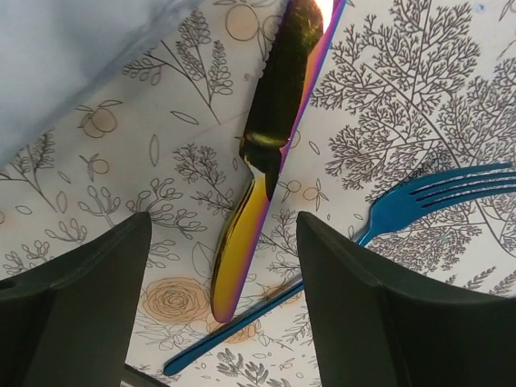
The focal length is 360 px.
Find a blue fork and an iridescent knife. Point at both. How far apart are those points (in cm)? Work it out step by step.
Blue fork: pixel (410, 201), depth ≈ 15.8 cm
Iridescent knife: pixel (294, 59), depth ≈ 12.0 cm
Gap across the image ≈ 7.8 cm
Depth gap = 15.8 − 12.0 = 3.8 cm
Straight-line distance = √(gap across the image² + depth gap²) = √(7.8² + 3.8²) = 8.7 cm
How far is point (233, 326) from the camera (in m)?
0.200
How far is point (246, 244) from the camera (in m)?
0.161
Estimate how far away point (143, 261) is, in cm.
13.8
